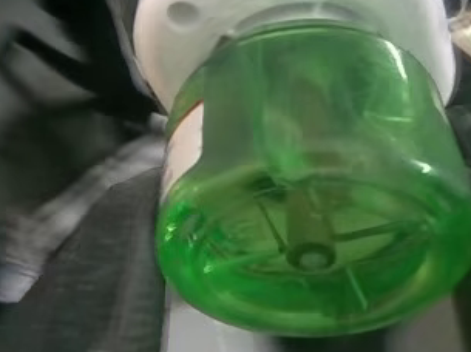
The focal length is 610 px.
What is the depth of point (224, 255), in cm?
7.6
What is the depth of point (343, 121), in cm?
8.0
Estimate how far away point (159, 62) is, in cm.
10.0
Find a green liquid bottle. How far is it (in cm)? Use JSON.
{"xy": [320, 216], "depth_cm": 7.2}
